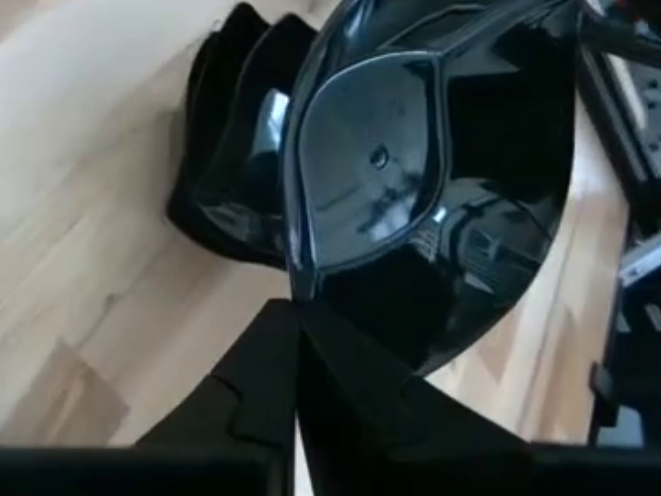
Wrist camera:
In terms of distance from the camera, does pixel (381, 354) exceed pixel (639, 216)? Return a boolean.

false

In this image, is pixel (656, 471) over 0.8 in away from the camera? Return a boolean.

true

What's the distance to pixel (17, 44) from the camera position? Reply in plain English.

7.7 in.

From the camera's point of view, is pixel (299, 11) more than 8.9 in away? Return a boolean.

true

Would pixel (592, 55) be farther from the viewpoint than pixel (275, 110)? Return a boolean.

true

I need the actual distance from pixel (275, 110) to pixel (381, 354), not the on-screen one. Reply in plain English.

Around 6.2 in, point to point.

